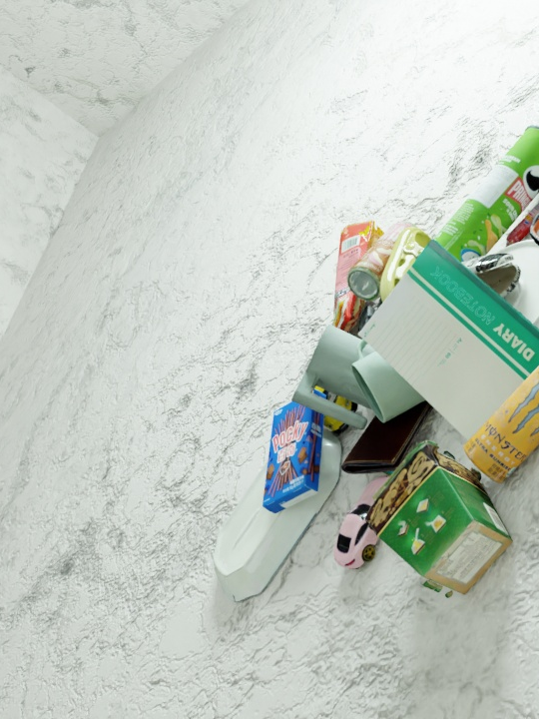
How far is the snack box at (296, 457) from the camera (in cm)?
123.4
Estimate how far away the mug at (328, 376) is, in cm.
120.6
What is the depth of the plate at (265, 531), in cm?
126.6
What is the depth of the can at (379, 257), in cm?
132.6
